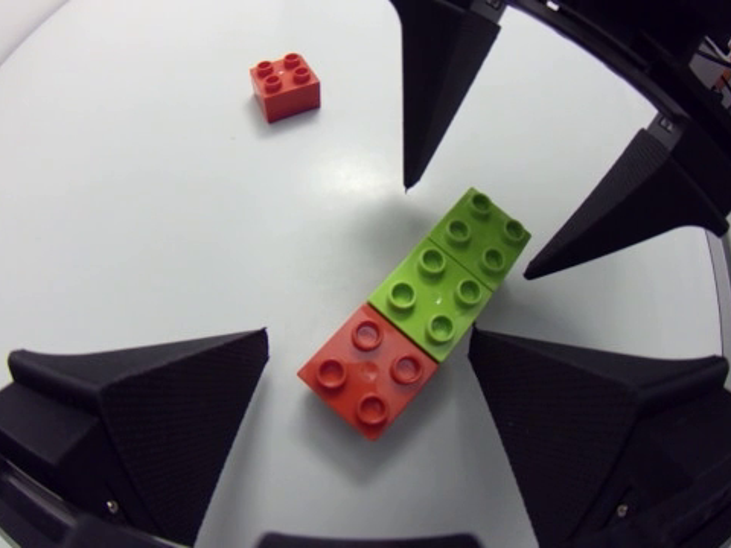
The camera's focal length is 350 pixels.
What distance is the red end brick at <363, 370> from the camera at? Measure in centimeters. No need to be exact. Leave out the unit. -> 10
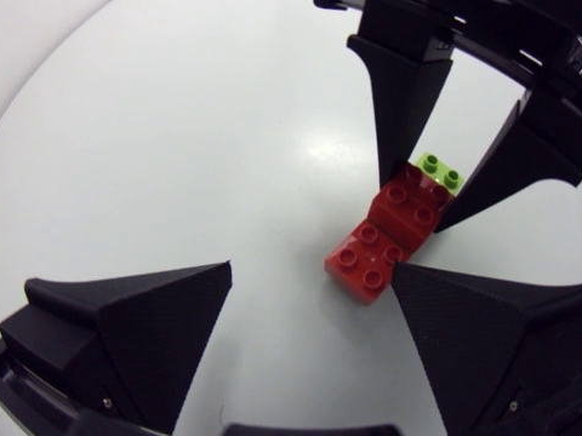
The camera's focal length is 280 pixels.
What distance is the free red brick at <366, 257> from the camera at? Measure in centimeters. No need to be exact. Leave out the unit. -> 13
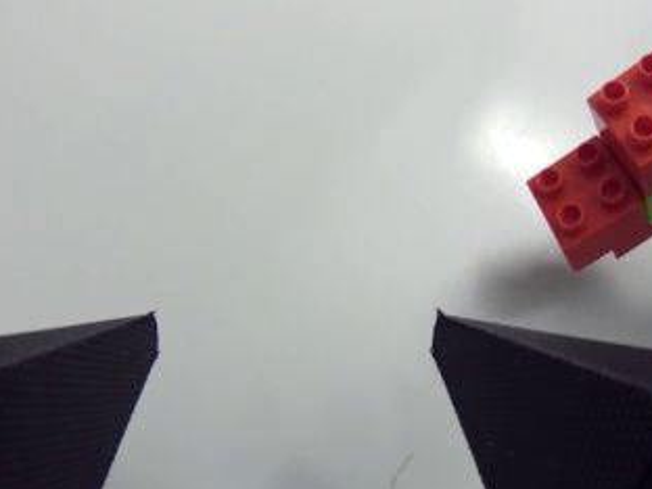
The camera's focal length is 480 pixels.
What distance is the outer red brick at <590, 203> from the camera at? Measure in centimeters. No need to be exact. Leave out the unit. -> 13
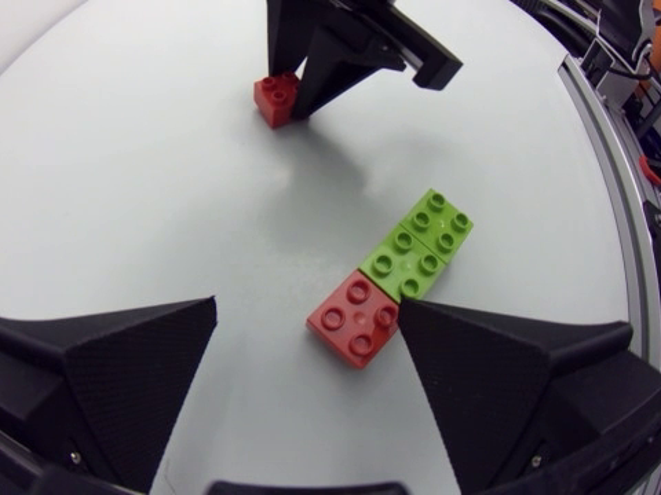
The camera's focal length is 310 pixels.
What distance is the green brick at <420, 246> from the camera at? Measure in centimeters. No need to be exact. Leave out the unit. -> 14
